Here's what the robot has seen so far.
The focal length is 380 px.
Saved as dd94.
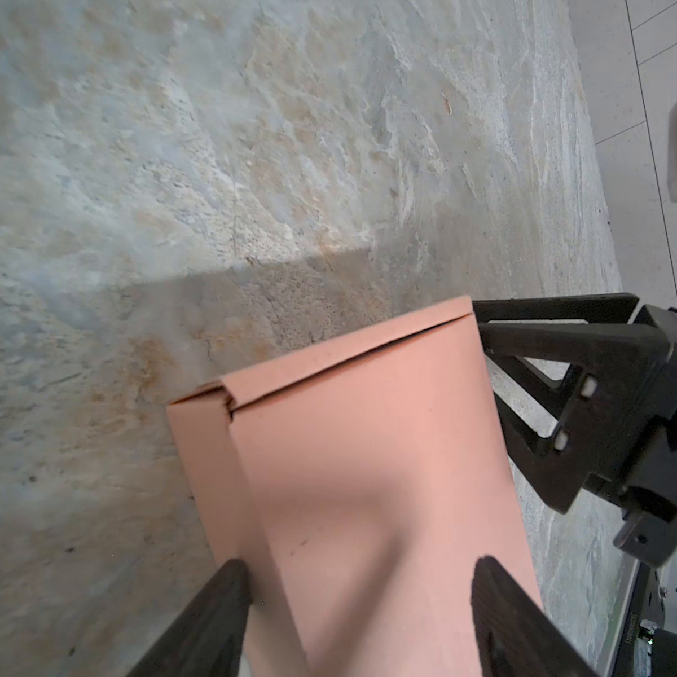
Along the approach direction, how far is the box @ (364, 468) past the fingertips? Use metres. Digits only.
0.015
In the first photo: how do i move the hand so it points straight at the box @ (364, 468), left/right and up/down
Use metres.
right by 0.002 and up by 0.020
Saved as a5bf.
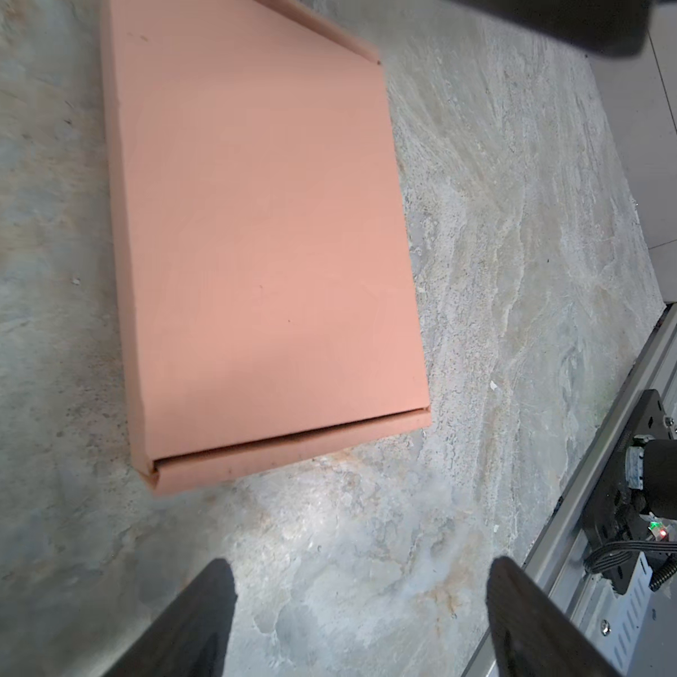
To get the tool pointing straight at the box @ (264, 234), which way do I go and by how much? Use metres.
left by 0.029 and up by 0.067
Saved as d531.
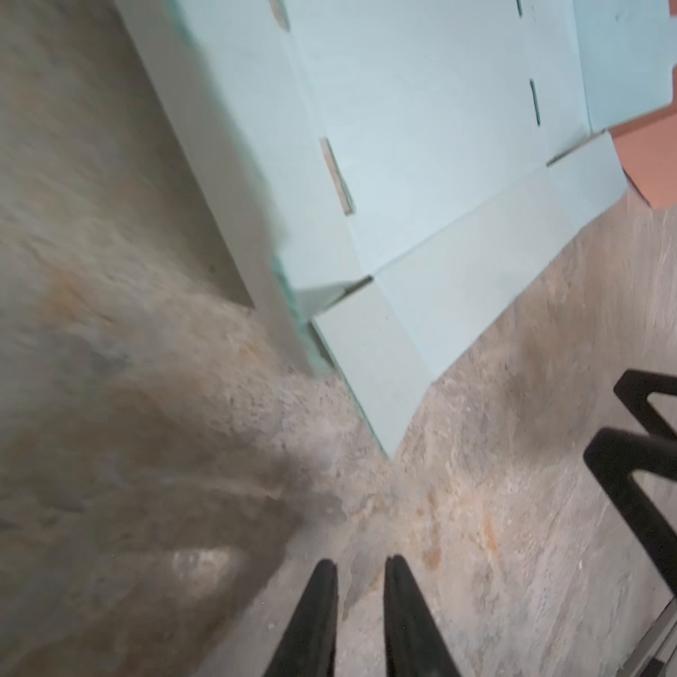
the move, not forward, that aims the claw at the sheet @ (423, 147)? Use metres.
right by 0.023 and up by 0.090
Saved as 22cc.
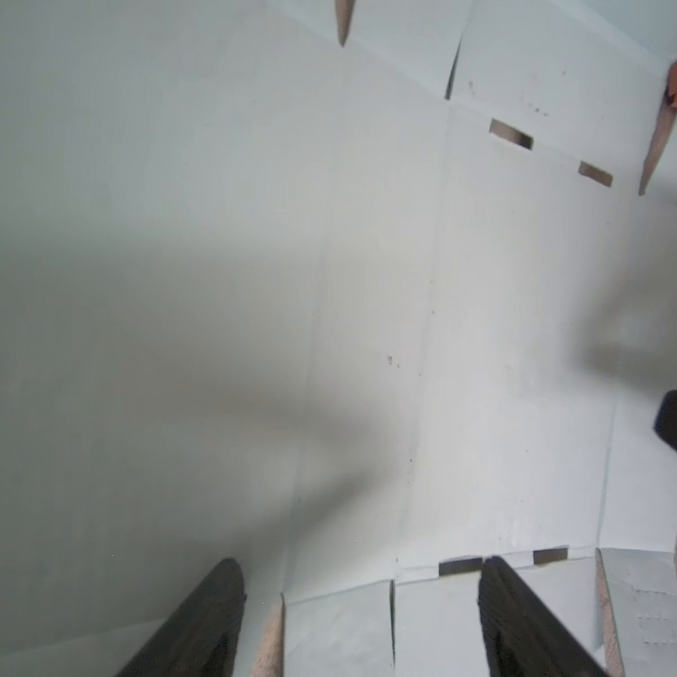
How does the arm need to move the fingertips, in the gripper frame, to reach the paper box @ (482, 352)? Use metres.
right by 0.044, up by 0.030 and forward by 0.058
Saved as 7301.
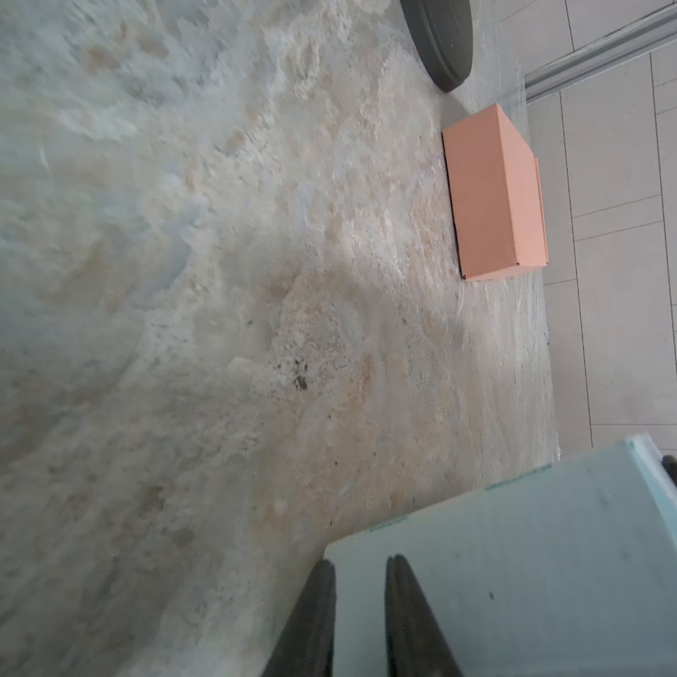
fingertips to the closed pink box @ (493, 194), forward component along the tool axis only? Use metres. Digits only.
0.225
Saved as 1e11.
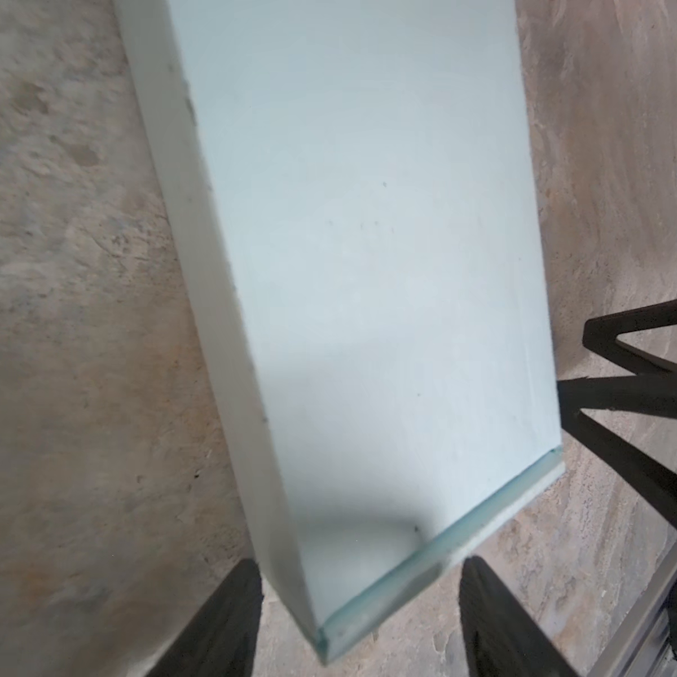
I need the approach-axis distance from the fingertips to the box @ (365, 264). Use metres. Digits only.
0.021
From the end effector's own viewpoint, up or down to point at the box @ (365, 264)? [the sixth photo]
up
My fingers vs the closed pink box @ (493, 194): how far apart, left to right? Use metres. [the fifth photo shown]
right by 0.098
